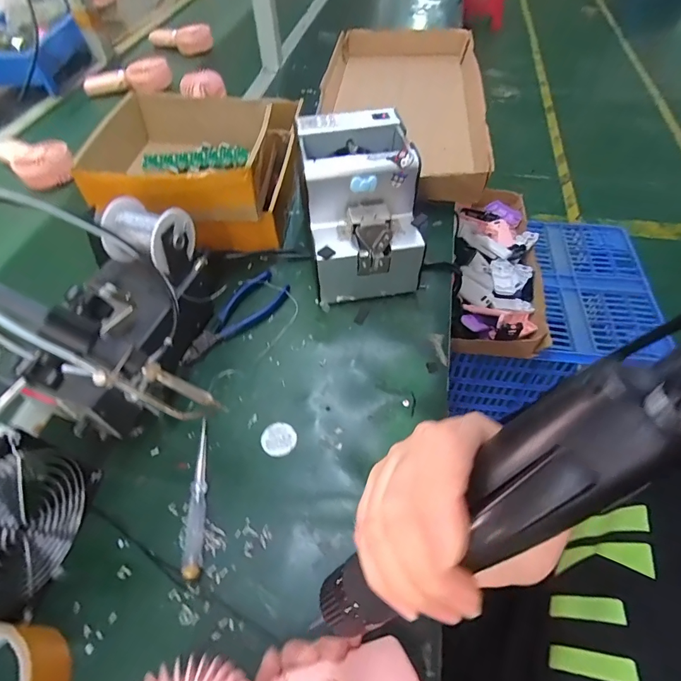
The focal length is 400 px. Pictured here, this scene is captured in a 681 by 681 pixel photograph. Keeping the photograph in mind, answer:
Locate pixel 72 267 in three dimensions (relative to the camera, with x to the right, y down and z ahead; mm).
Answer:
(-426, -116, 631)

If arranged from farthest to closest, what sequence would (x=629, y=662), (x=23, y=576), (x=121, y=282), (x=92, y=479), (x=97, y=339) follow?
(x=121, y=282) → (x=92, y=479) → (x=23, y=576) → (x=97, y=339) → (x=629, y=662)

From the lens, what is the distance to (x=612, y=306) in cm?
90.0

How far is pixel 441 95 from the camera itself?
96.4 cm

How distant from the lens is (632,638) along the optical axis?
0.661 feet

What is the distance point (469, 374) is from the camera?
923 mm

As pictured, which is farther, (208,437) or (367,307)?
(367,307)

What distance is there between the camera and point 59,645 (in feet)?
1.00

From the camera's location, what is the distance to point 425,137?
1056mm

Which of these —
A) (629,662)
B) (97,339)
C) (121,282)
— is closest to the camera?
(629,662)

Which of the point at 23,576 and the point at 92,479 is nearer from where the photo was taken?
the point at 23,576

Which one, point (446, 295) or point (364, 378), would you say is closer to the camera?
point (364, 378)

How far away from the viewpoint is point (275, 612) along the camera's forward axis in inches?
12.24

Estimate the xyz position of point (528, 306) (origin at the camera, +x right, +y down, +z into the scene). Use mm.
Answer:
(413, -76, 871)

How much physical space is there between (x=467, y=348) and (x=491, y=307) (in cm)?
11.6

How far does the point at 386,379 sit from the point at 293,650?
9.77 inches

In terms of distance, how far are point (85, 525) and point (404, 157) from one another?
46.6 cm

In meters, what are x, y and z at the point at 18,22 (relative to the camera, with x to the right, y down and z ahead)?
(-0.676, -0.667, 0.832)

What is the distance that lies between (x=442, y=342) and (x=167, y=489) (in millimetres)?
324

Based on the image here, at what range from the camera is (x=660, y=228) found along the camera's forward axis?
161.2 cm

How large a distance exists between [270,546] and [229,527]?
4.0cm

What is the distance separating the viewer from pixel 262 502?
363mm

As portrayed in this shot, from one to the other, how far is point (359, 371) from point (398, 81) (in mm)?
847
